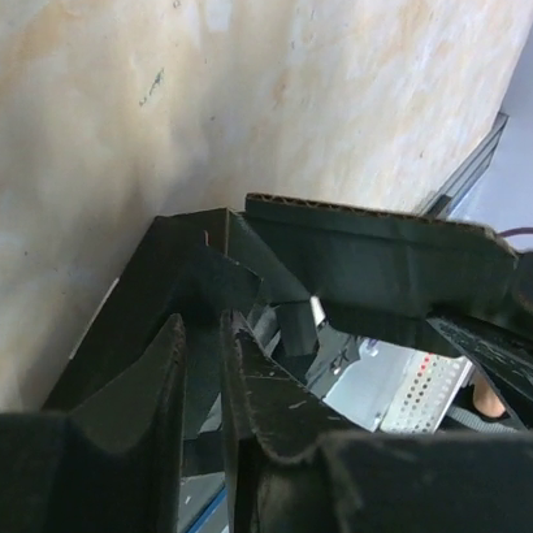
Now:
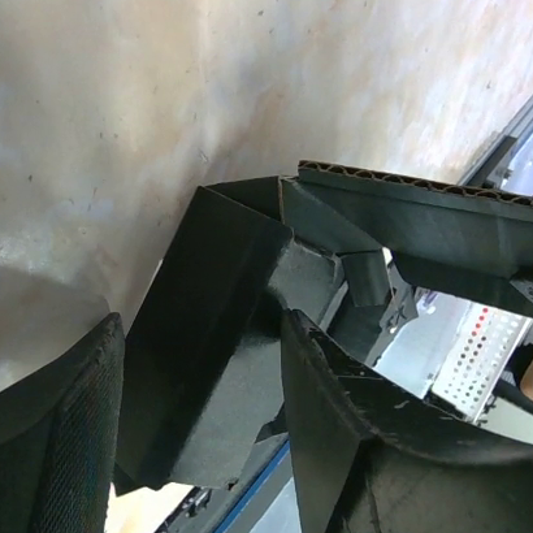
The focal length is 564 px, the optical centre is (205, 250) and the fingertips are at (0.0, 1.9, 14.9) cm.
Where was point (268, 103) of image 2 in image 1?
[218, 183]
